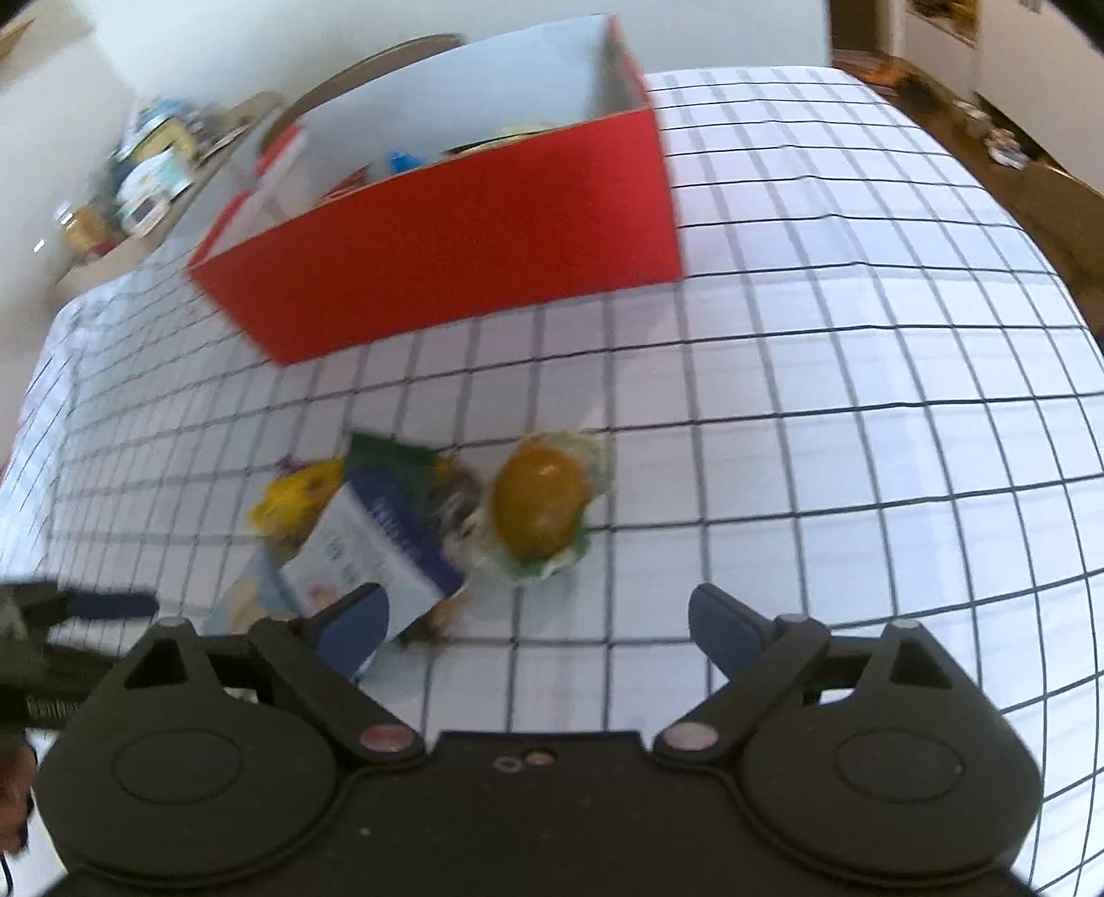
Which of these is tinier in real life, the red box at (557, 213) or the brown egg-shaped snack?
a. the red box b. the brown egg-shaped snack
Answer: b.
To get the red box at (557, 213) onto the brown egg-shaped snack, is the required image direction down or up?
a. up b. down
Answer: b.
